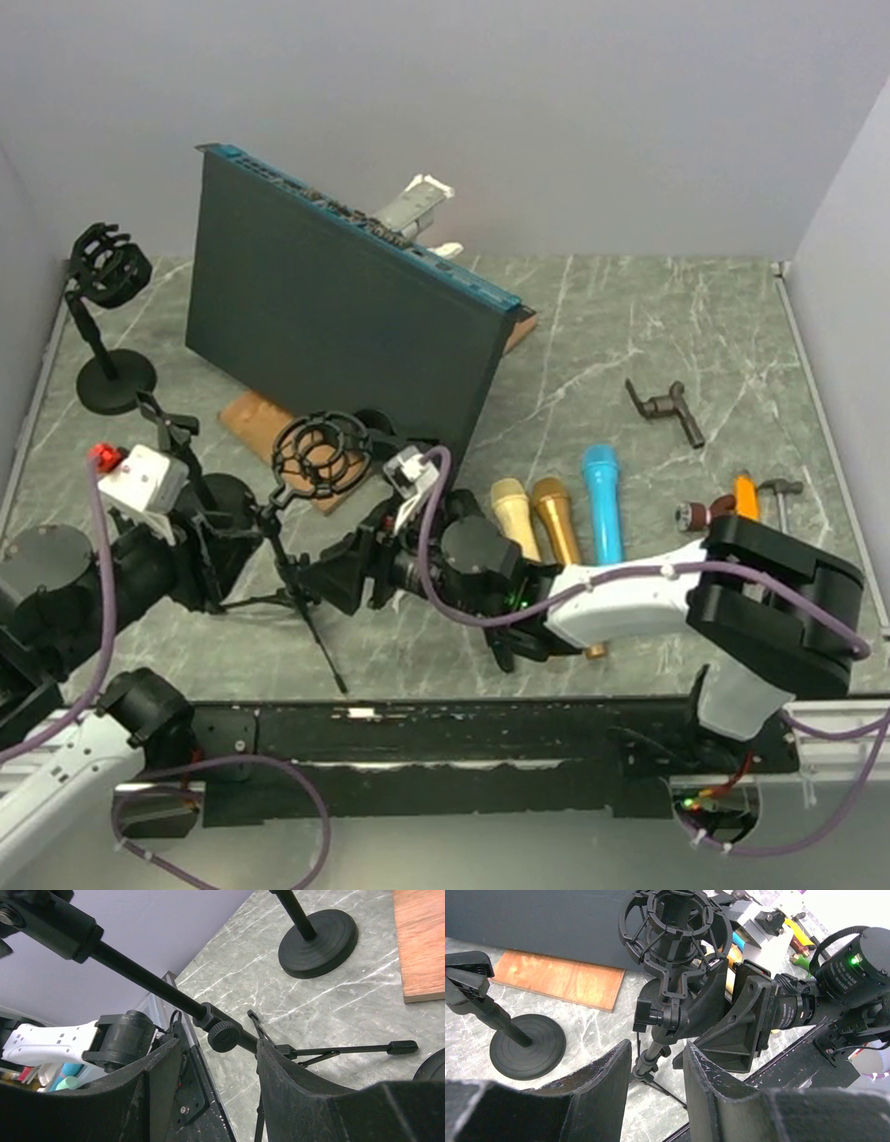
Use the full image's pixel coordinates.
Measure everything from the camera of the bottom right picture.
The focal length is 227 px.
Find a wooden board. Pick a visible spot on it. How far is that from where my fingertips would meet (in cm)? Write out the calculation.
Where the fingertips would meet: at (657, 1044), depth: about 14.9 cm
Wooden board: at (563, 979), depth: about 41.9 cm
Ahead = object depth - fingertip depth = 41.9 - 14.9 = 27.0 cm
Right of the fingertips: about -18.6 cm
Down from the fingertips: about -8.8 cm
Distance = sqrt(ahead^2 + right^2 + down^2) = sqrt(27.0^2 + (-18.6)^2 + (-8.8)^2) = 33.9 cm
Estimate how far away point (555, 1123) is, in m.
0.051
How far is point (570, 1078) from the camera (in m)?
0.084
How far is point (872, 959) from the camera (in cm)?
18.5
